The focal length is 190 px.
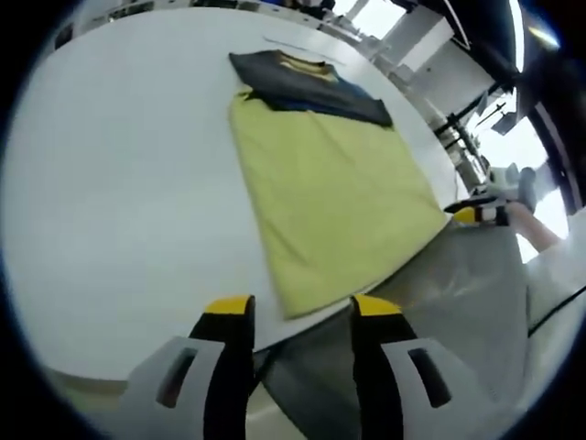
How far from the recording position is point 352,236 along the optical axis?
0.186 meters

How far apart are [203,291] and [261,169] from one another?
4.42 inches

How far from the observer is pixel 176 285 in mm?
103

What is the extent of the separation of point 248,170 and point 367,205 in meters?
0.137

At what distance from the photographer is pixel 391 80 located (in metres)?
2.681

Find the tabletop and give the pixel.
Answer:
(110, 229)

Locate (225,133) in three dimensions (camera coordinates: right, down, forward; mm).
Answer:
(-74, -81, 169)

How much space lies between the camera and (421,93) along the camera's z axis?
3.573 meters

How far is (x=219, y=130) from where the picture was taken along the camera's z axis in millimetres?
167

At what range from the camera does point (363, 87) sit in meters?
0.437

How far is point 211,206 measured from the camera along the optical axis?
13.7 centimetres

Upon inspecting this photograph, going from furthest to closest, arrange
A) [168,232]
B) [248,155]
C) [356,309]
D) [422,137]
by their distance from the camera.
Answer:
[422,137], [248,155], [168,232], [356,309]

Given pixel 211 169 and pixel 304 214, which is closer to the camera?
pixel 211 169

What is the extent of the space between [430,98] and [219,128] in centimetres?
548.0

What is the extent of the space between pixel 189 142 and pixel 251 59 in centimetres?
23.3

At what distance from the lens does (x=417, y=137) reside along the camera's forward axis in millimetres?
472

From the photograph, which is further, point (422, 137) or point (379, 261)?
point (422, 137)

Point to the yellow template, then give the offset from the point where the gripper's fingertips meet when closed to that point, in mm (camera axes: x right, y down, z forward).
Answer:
[330,202], offset (31, -64, 66)

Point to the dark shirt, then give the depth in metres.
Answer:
[307,84], 0.274 metres

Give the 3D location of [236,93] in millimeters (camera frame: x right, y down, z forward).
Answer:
(-80, -153, 199)
